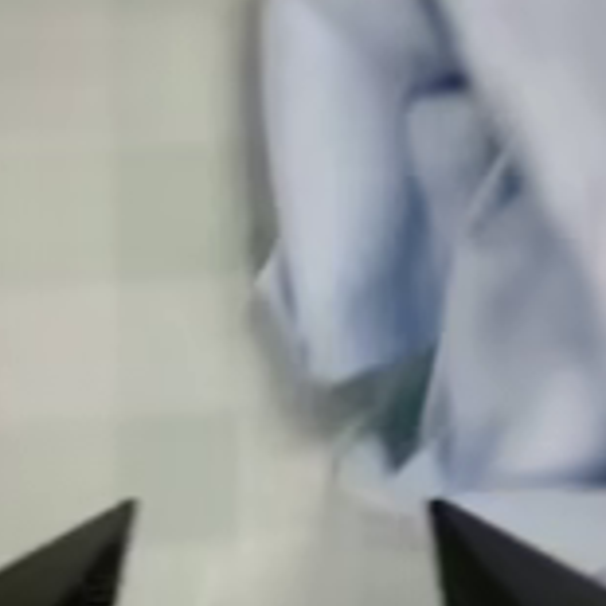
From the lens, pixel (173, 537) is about 295 mm away.
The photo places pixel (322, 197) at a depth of 298 mm.
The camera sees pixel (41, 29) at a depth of 292 mm.
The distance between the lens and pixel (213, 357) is 298 mm.
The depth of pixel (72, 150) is 293 mm.
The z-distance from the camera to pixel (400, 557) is 305 mm.
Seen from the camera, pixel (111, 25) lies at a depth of 295 mm.
